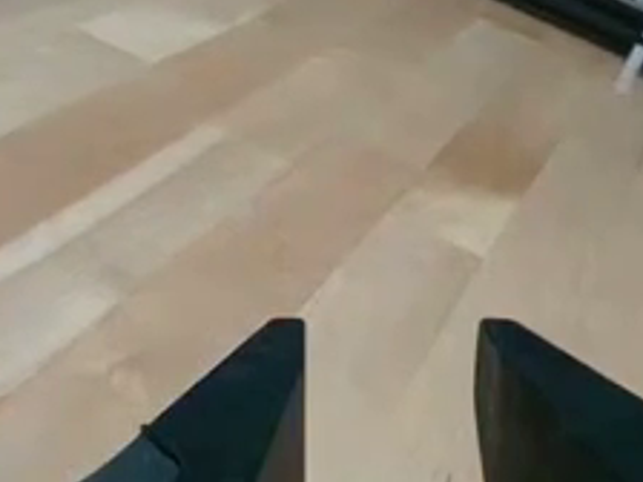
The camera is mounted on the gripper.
Q: whether the spot at pixel x=196, y=440 is farther from the viewer than the spot at pixel x=41, y=414
Reply YES or NO.
A: NO
Q: Estimate the distance from the camera to the spot at pixel x=219, y=213. No need to be exact.
A: about 37 centimeters
Q: Estimate how far from the lens the spot at pixel x=340, y=208 is. No need to be exact.
A: about 40 centimeters
Q: If I drew a straight line from the spot at pixel x=340, y=208 to the spot at pixel x=41, y=414, how long would it be? No need to be exact.
A: about 18 centimeters
Q: What's the distance to the spot at pixel x=641, y=314 from the camera position? No need to be exact.
A: about 41 centimeters
Q: What distance separates the spot at pixel x=518, y=107 from the camera? No need to be exact.
A: about 56 centimeters
Q: Estimate, in the real 3D scene, the distance from the spot at pixel x=196, y=440 to the spot at pixel x=518, y=107. No need to be exact.
A: about 51 centimeters
Q: How far is the spot at pixel x=477, y=136 from me, looking through this camera? No need to be exact.
A: about 51 centimeters
